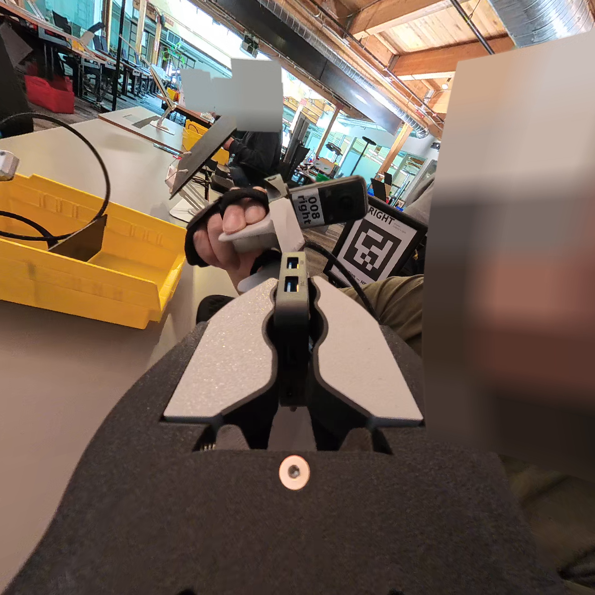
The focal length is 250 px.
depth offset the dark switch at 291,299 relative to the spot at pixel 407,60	-476.8 centimetres
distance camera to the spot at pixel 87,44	379.6 centimetres
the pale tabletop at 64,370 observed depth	29.7 centimetres
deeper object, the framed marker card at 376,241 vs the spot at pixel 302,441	the framed marker card at 376,241
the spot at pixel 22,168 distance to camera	64.7 centimetres
